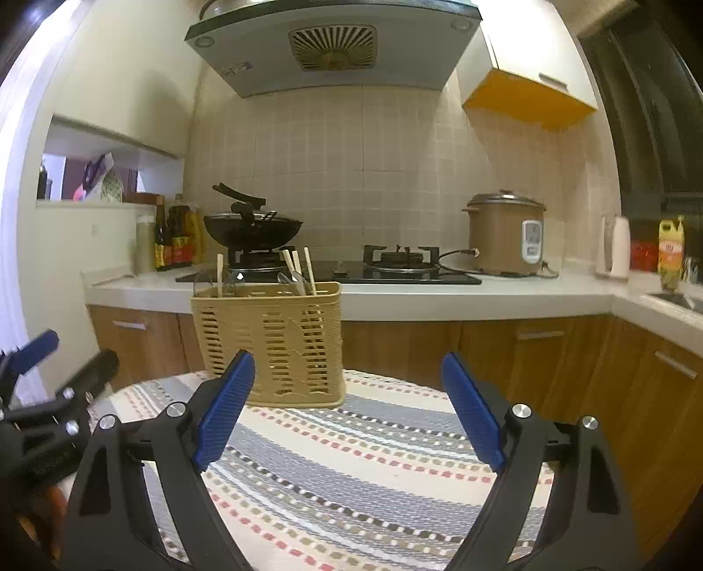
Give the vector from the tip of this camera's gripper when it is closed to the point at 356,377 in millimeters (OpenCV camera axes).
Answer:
(8, 99, 253)

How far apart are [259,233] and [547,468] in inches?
29.42

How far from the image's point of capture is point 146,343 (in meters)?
0.532

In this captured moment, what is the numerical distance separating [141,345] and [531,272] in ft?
3.668

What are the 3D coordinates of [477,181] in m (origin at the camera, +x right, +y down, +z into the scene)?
(0.528, -0.435, 0.977)

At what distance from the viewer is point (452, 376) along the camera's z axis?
102 millimetres

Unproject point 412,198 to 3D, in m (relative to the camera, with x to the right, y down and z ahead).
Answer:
(0.245, -0.345, 1.008)

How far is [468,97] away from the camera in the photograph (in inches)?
32.77

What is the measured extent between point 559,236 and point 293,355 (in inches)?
51.33

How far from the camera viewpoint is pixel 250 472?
0.203m

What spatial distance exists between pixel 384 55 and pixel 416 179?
52.4 centimetres

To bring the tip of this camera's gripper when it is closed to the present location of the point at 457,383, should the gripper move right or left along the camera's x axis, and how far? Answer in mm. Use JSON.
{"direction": "right", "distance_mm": 41}

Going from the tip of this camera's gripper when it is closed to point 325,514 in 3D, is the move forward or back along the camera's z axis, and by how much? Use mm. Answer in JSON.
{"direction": "forward", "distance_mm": 32}

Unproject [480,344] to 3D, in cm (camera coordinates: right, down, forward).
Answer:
(26.6, 11.9, 49.7)

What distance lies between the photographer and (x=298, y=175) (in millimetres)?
1012

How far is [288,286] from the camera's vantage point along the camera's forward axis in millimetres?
355

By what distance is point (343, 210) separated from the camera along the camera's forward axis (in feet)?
3.382

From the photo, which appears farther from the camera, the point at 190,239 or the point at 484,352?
the point at 190,239

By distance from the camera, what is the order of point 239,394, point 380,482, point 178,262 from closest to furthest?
point 239,394, point 380,482, point 178,262

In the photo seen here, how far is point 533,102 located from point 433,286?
96.1 centimetres

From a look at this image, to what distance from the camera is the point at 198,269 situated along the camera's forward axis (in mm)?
841

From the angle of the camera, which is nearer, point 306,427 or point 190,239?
point 306,427

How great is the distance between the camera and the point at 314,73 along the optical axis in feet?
2.773

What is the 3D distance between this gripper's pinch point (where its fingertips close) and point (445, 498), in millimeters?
170

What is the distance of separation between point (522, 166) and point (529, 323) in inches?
33.97

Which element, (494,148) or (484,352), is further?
(494,148)

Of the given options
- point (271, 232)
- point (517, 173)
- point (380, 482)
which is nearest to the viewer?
point (380, 482)
